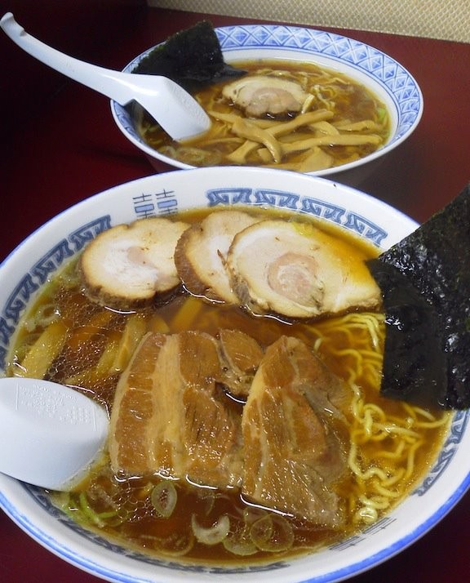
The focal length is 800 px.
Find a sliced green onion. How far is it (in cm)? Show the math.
Position in the image: (272, 533)
Endpoints: (250, 529), (293, 537)
Span in the image = √((293 − 250)² + (537 − 529)²) = 44 px
Real span ≈ 1.7 cm
Depth = focal length × real span ÷ span in the image = 800 × 1.7 ÷ 44 = 30.9 cm
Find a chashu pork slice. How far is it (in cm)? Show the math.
Position in the image: (292, 436)
Endpoints: (282, 336), (302, 518)
Span in the image = √((302 − 282)² + (518 − 336)²) = 183 px
Real span ≈ 7.1 cm
Depth = focal length × real span ÷ span in the image = 800 × 7.1 ÷ 183 = 31.0 cm
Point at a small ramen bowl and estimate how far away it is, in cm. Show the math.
Position in the image: (317, 54)
Endpoints: (126, 71), (417, 86)
Span in the image = √((417 − 126)² + (86 − 71)²) = 291 px
Real span ≈ 20.3 cm
Depth = focal length × real span ÷ span in the image = 800 × 20.3 ÷ 291 = 55.8 cm
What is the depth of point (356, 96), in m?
0.542
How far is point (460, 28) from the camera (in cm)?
62.4
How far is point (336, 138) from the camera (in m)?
0.486
